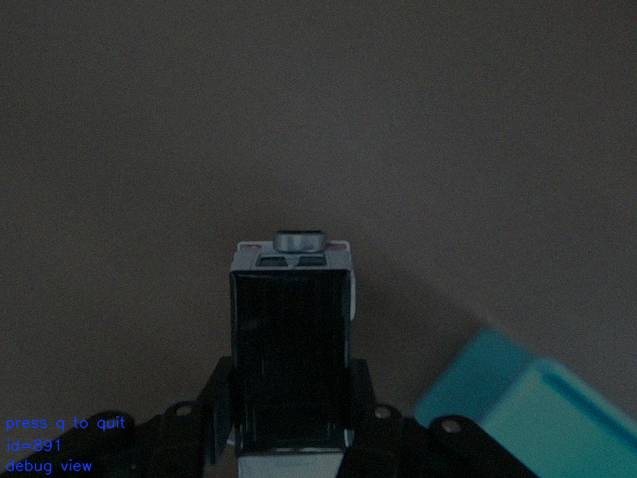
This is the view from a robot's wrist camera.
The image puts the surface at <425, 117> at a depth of 32.7 centimeters.
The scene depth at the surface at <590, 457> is 35.3 centimeters.
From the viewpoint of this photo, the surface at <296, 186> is 33.7 centimeters away.
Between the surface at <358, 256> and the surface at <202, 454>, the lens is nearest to the surface at <202, 454>.
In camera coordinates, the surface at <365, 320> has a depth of 34.9 centimeters.
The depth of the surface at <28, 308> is 35.8 centimeters.
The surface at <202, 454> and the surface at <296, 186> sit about 25.7 centimeters from each other.
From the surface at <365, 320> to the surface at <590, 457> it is 24.5 centimeters.
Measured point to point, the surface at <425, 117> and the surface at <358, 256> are 13.3 centimeters apart.
